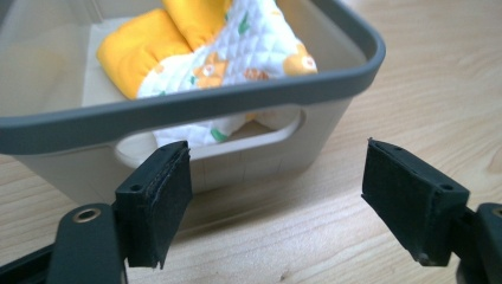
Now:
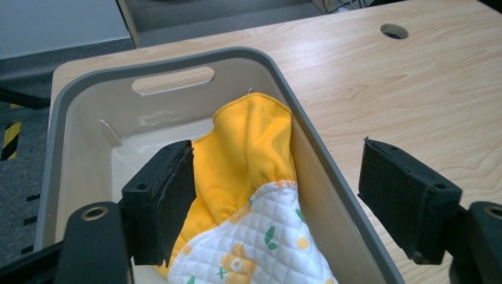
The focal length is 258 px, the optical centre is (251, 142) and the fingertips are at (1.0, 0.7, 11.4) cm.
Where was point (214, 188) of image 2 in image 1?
[191, 22]
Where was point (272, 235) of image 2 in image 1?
[246, 19]
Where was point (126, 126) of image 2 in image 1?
[112, 7]
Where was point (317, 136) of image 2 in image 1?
out of view
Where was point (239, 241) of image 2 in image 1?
[213, 51]
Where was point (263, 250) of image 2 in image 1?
[236, 41]
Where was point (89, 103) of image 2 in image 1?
out of view
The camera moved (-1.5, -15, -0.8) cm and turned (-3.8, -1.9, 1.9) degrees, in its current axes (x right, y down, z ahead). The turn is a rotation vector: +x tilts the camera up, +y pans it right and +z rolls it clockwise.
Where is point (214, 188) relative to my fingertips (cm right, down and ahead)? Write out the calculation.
Same point in image 1: (191, 22)
Lens distortion: small
Without the rotation = (191, 22) rotated by (3.8, 1.9, -1.9) degrees = (194, 4)
Parallax in y = 4 - 188 = -184 px
Pixels from centre = 4 - 142 = -138 px
Depth = (focal length · move down - pixels from centre · move ahead) / parallax = (258 · (-15) - (-138) · (-0.8)) / (-184) = (-3870 - 110.4) / (-184) = -3980.4 / (-184) = 21.6 cm
Right of the camera = (x - centre x) · depth / focal length = (214 - 251) · 21.6 / 258 = -3.1 cm
Down from the camera = (y - centre y) · depth / focal length = (188 - 142) · 21.6 / 258 = 3.9 cm
Offset = (right, down, depth) - fingertips = (-3.1, 3.9, 21.6) - (1.0, 0.7, 11.4) = (-4.1, 3.2, 10.2) cm
Would closing now pinch that exact spot? no
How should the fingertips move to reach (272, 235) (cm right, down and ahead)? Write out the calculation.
Same point in image 1: (246, 19)
Lens distortion: small
Without the rotation = (246, 19) rotated by (3.8, 1.9, -1.9) degrees = (250, -3)
Parallax in y = -3 - 235 = -238 px
Pixels from centre = -3 - 142 = -145 px
Depth = (focal length · move down - pixels from centre · move ahead) / parallax = (258 · (-15) - (-145) · (-0.8)) / (-238) = (-3870 - 116) / (-238) = -3986 / (-238) = 16.7 cm
Right of the camera = (x - centre x) · depth / focal length = (272 - 251) · 16.7 / 258 = 1.4 cm
Down from the camera = (y - centre y) · depth / focal length = (235 - 142) · 16.7 / 258 = 6.0 cm
Offset = (right, down, depth) - fingertips = (1.4, 6.0, 16.7) - (1.0, 0.7, 11.4) = (0.4, 5.3, 5.3) cm
Would closing now pinch that exact spot? no
